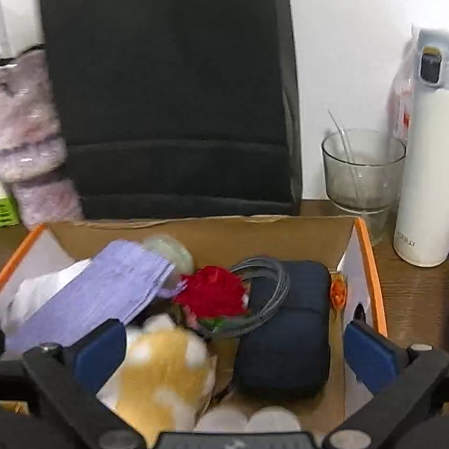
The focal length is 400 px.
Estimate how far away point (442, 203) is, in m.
0.332
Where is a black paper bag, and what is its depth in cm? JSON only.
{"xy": [171, 73], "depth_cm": 33.6}
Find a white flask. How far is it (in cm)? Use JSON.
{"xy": [437, 157], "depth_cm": 30.7}
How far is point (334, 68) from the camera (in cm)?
40.3
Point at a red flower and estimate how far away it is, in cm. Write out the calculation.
Pixel: (212, 292)
Edges: (173, 303), (245, 285)
Apparent size = √((245 − 173)² + (303 − 285)²) = 74 px
Real size ≈ 6.0 cm
Distance = focal length × real size / apparent size = 400 × 6.0 / 74 = 32.4 cm
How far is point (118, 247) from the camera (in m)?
0.344
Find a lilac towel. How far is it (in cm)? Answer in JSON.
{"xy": [97, 289], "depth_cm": 31.3}
